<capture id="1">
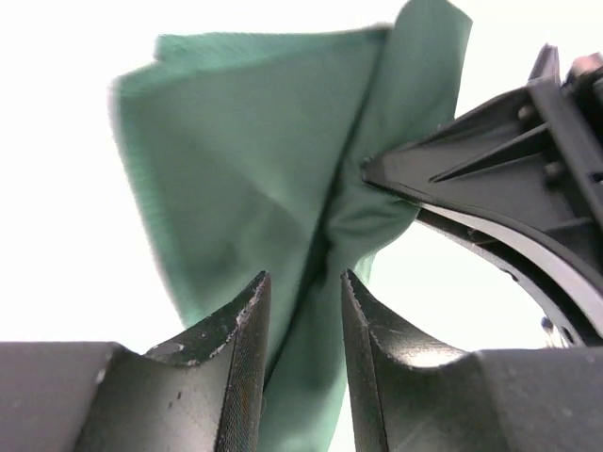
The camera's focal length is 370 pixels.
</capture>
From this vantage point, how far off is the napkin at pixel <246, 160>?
153 mm.

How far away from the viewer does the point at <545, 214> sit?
140 mm.

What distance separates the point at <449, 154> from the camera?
170 mm.

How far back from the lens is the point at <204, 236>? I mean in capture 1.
149 mm.

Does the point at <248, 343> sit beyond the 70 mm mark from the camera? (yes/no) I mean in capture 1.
Yes.

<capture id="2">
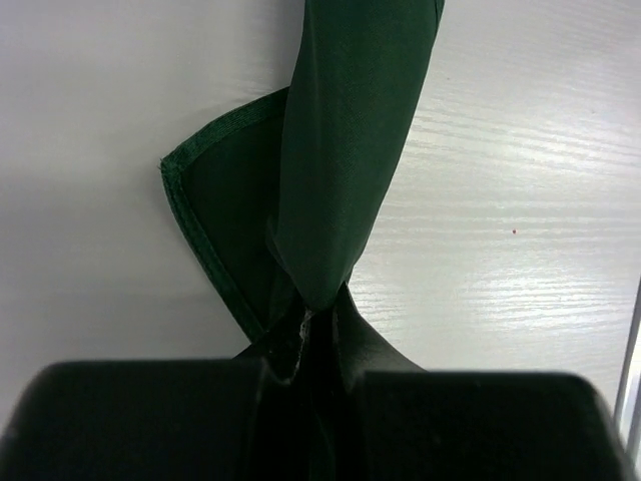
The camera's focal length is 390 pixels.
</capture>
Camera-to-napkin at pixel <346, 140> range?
115 mm.

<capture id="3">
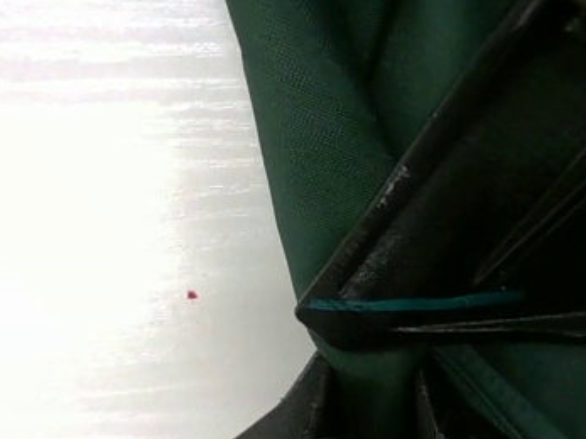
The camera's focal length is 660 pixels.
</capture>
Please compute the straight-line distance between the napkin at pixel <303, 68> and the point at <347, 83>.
9 mm.

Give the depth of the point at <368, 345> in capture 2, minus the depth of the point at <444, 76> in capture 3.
-44 mm.

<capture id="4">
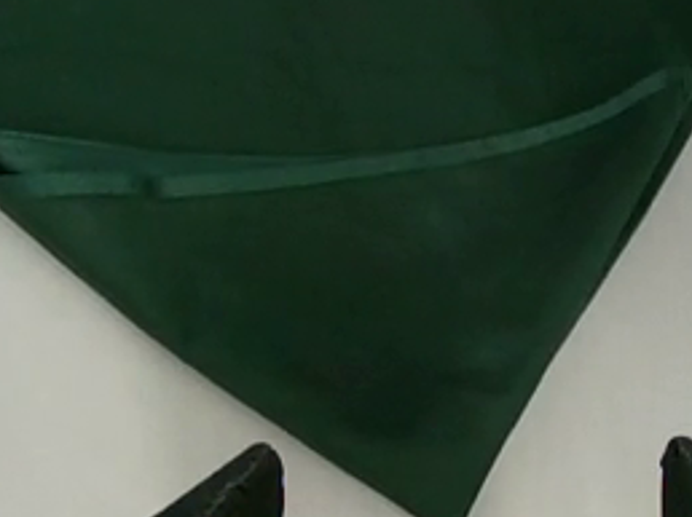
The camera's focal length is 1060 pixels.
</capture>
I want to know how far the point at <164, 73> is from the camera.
430 mm.

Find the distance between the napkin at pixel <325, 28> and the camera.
453 mm.

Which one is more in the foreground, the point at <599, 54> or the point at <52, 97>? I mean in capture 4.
The point at <52, 97>.

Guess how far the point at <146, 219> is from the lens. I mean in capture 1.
131 mm.

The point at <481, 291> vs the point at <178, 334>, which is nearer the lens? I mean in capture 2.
The point at <178, 334>.

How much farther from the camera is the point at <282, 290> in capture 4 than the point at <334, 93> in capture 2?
299 mm.

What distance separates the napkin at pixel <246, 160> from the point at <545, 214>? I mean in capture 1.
120 mm.

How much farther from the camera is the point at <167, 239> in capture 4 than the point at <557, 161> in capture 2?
219 mm.

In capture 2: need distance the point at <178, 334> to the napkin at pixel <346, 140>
98 mm.

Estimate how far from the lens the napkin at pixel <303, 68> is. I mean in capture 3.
130 mm.

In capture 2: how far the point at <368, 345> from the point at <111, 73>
122 mm.

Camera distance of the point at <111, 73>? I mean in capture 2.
131 mm.

